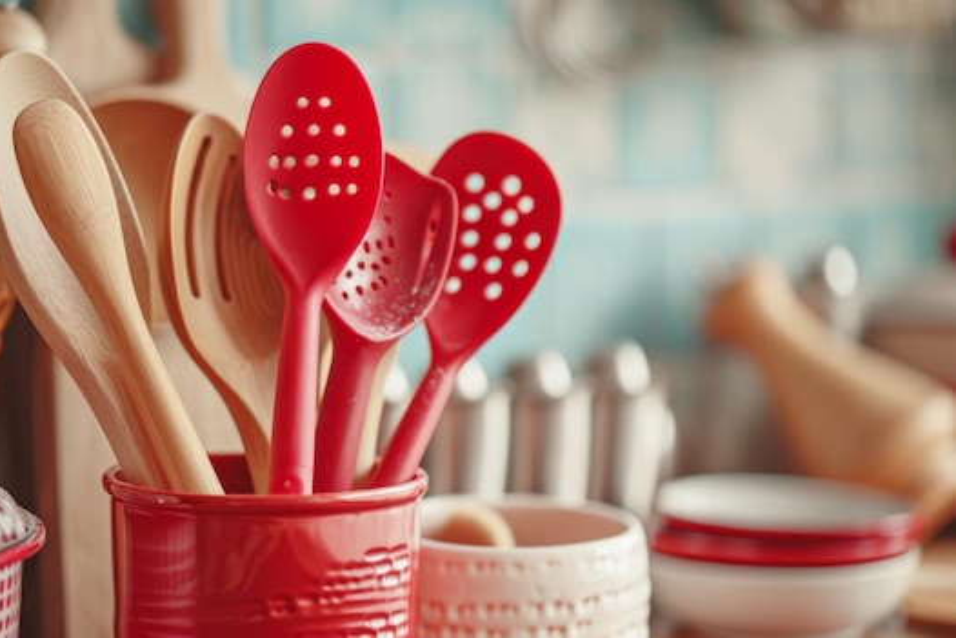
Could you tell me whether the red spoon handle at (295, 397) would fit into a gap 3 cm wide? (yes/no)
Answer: yes
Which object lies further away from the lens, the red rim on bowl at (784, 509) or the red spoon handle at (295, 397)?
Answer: From the camera's viewpoint, the farther of the red rim on bowl at (784, 509) and the red spoon handle at (295, 397) is the red rim on bowl.
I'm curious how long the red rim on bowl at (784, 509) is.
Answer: Measured end to end, the red rim on bowl at (784, 509) is approximately 17.0 cm.
